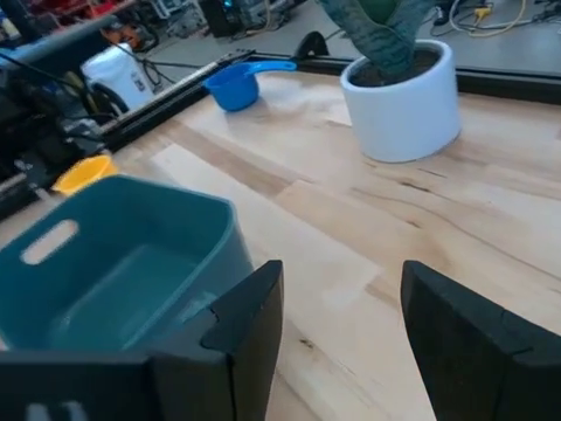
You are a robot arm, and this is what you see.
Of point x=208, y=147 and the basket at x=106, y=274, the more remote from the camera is point x=208, y=147.
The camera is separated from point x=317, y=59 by 23.5 in.
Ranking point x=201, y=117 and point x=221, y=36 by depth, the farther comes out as point x=221, y=36.
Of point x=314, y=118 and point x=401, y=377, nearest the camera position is point x=401, y=377.
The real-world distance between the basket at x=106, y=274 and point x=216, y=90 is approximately 12.8 in.
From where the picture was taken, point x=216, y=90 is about 22.7 in away.
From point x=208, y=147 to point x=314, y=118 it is 6.0 in.
